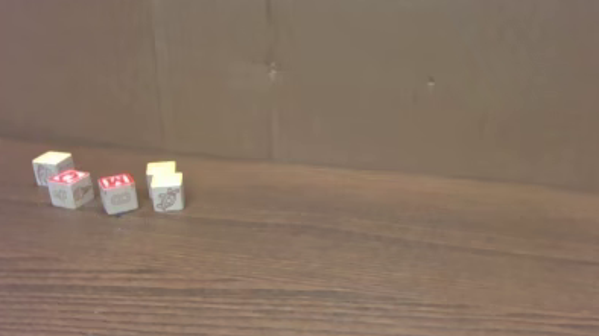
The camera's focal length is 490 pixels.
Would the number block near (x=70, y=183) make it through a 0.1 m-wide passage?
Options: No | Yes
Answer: Yes
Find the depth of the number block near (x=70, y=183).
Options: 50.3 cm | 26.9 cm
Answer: 50.3 cm
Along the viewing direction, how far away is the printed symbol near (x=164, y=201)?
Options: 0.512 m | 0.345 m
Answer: 0.512 m
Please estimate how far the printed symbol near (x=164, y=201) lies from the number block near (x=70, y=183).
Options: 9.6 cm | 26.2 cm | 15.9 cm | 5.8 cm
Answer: 9.6 cm
